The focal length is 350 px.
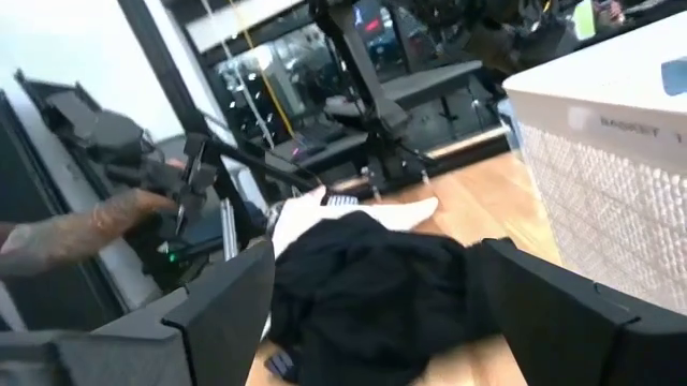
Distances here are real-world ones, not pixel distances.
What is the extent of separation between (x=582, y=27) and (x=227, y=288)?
8.638 ft

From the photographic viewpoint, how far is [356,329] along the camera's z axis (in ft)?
1.091

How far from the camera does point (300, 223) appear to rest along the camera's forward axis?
2.097 ft

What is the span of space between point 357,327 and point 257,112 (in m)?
3.485

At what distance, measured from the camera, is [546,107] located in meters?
0.191

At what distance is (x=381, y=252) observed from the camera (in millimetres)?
365

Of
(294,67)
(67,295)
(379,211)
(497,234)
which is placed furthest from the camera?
(294,67)

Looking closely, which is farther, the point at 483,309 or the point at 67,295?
the point at 67,295

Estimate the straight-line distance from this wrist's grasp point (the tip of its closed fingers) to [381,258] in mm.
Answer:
258

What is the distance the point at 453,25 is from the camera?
0.508m

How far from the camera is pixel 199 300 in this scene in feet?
0.223

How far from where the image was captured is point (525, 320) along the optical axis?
0.084 metres

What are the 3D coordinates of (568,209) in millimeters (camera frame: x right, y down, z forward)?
(133, 9, 217)

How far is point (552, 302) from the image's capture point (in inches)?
2.96

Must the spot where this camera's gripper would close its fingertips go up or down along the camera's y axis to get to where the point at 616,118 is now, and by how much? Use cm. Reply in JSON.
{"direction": "up", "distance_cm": 4.8}

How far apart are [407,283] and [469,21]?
14.93 inches

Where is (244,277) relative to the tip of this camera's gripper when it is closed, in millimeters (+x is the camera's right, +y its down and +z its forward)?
(-36, 1, -28)

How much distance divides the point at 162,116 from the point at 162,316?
3093mm

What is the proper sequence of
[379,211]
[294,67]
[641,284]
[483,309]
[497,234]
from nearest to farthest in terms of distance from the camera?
1. [641,284]
2. [483,309]
3. [497,234]
4. [379,211]
5. [294,67]

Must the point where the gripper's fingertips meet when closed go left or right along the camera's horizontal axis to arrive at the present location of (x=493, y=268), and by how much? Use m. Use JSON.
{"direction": "right", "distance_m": 0.029}

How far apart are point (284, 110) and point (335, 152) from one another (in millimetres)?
2639

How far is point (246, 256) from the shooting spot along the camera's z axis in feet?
0.303

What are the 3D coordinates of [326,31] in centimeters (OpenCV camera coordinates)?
(-5.1, -31.4, 67.5)

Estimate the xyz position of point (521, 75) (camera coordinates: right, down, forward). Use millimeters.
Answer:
(117, -84, 245)

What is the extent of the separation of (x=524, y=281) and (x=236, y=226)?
0.775m

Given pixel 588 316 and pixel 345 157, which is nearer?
pixel 588 316

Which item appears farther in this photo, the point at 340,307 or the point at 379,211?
the point at 379,211
